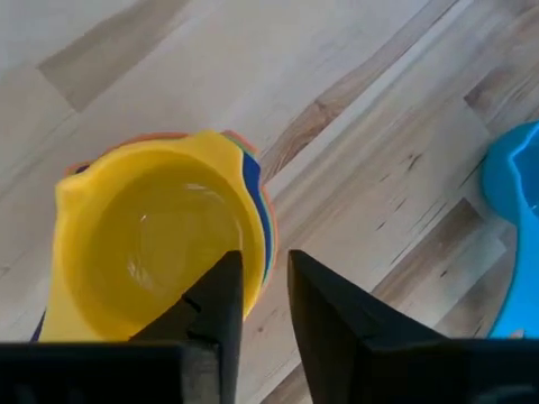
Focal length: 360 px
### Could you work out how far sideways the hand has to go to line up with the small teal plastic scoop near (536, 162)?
right by 16.8 cm

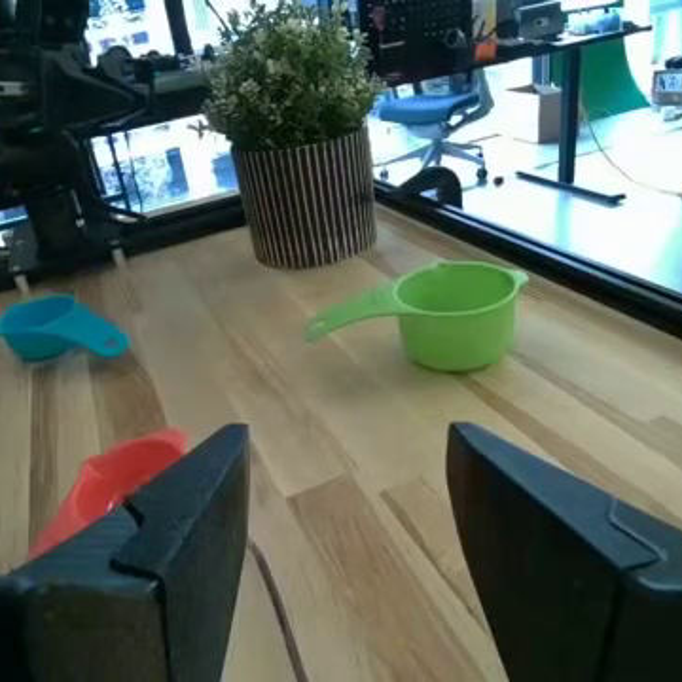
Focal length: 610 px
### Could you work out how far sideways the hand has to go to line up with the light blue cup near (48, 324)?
left by 21.2 cm

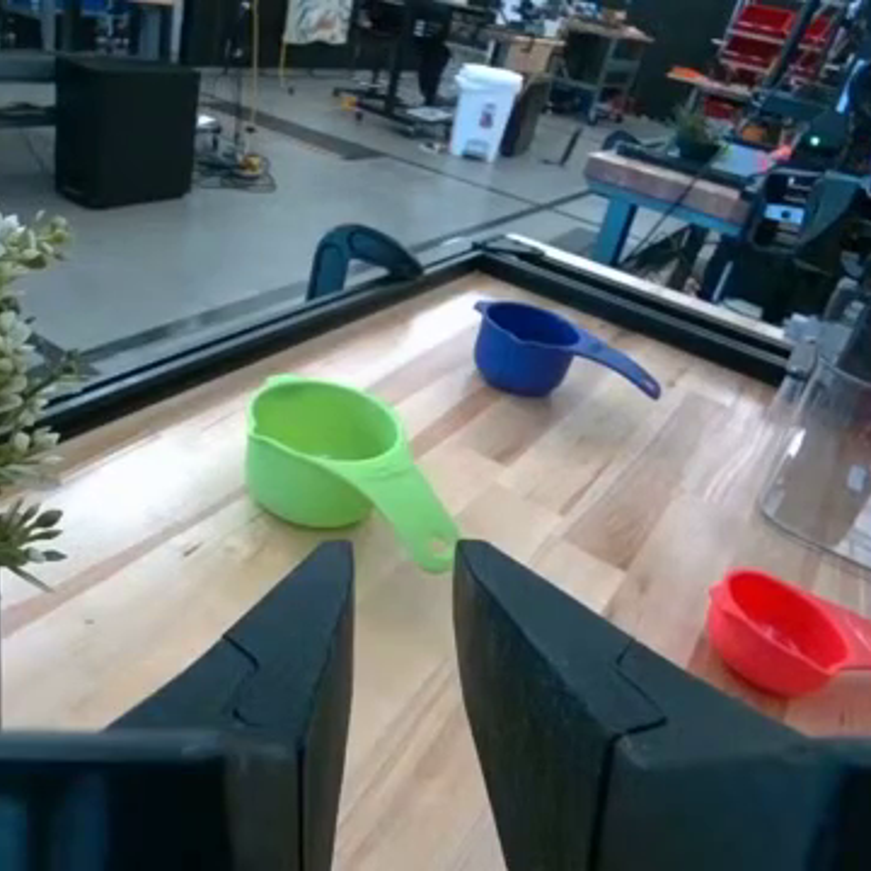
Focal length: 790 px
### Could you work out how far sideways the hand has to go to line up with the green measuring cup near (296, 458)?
left by 3.2 cm

